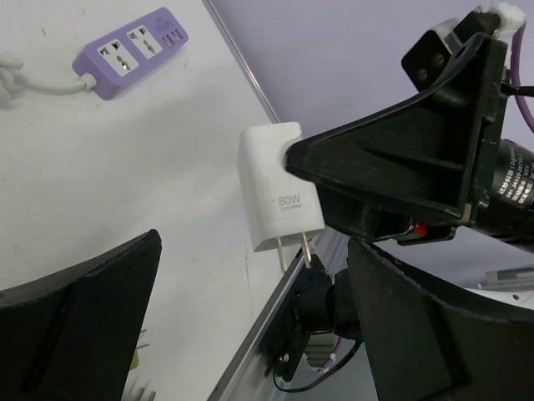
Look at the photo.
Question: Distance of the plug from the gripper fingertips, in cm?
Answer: 2.8 cm.

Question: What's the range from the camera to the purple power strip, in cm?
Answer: 36.2 cm.

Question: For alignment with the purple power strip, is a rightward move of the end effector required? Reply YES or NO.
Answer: NO.

